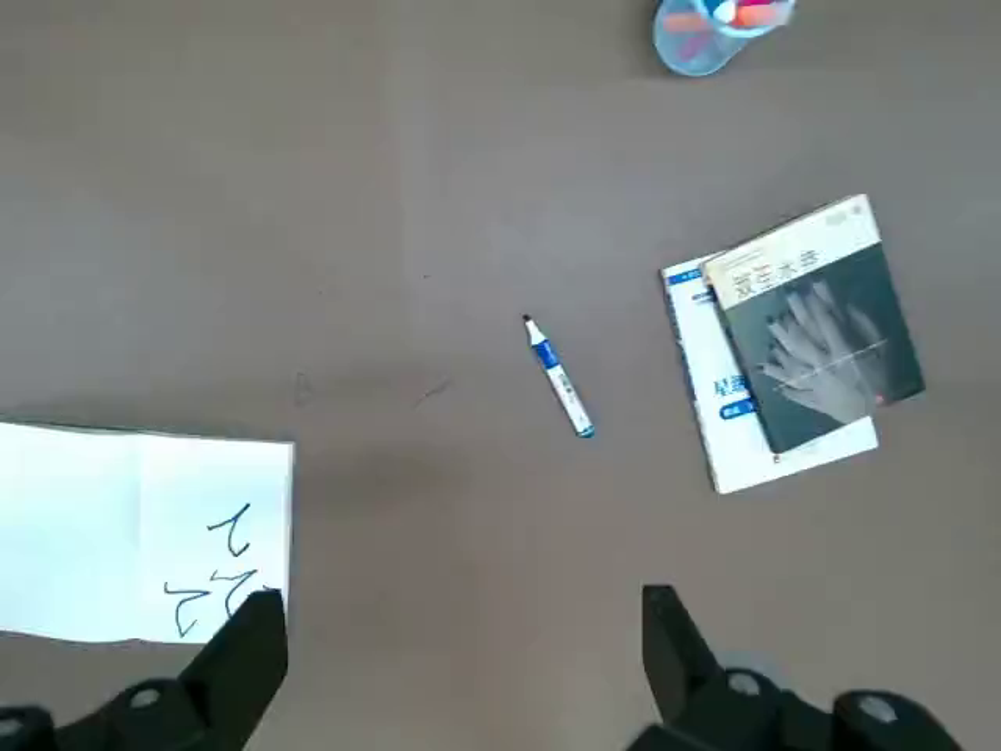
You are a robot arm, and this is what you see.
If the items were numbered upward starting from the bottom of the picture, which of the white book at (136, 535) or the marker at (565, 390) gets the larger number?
the marker

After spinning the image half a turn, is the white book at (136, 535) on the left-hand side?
no

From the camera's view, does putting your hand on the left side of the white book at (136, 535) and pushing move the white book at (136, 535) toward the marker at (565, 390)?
yes

